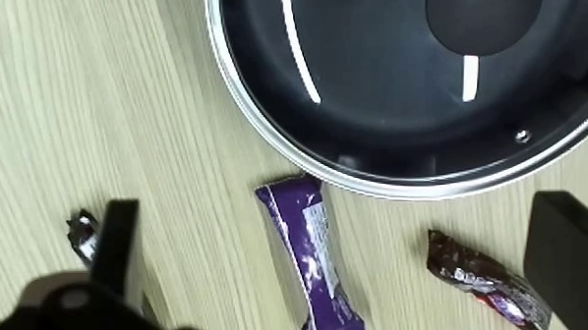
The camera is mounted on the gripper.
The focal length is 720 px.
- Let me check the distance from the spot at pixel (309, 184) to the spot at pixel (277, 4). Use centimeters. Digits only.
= 12.8
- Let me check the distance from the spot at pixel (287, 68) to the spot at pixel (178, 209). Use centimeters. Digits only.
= 13.2
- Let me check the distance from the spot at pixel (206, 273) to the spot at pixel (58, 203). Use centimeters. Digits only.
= 12.4
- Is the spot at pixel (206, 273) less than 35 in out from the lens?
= Yes
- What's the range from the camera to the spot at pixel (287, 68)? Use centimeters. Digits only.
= 48.7
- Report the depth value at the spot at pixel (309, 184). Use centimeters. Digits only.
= 51.4
